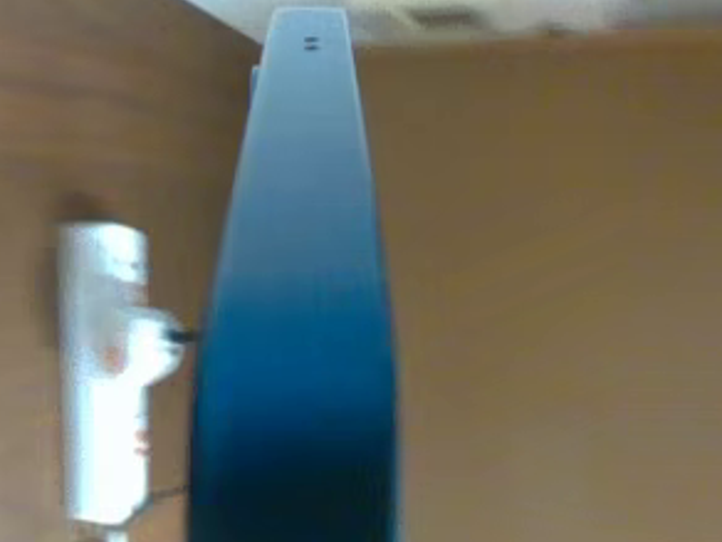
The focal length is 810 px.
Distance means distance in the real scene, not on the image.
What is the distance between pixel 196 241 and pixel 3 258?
0.282m

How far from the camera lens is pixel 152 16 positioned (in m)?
0.650

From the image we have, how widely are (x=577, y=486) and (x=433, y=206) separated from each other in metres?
0.335

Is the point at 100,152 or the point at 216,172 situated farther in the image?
the point at 216,172

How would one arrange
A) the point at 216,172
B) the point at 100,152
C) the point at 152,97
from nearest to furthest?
the point at 100,152, the point at 152,97, the point at 216,172

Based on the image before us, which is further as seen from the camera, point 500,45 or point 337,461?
point 500,45

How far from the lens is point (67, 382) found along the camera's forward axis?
52.8cm

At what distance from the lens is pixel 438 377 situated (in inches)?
35.01

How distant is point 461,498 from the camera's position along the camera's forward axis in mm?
885

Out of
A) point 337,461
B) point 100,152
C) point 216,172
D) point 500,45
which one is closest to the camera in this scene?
point 337,461

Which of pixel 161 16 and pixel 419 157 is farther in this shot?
pixel 419 157

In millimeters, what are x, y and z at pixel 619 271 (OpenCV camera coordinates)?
(261, 1, 835)

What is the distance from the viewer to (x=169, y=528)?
0.681 meters

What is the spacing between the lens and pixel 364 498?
5.7 centimetres

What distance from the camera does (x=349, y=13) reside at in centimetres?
75.3

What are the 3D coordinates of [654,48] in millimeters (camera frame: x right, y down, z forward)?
(287, -218, 822)

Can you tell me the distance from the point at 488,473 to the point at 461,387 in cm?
9.9

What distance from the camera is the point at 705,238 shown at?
81.3 cm

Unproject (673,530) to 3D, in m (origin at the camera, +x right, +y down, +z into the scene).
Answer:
(0.320, 0.267, 0.827)

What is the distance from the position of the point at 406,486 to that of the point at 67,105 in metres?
0.569

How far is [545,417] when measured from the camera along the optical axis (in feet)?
2.818

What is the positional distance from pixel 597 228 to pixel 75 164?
20.80 inches

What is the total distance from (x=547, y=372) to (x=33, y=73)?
58.7 cm
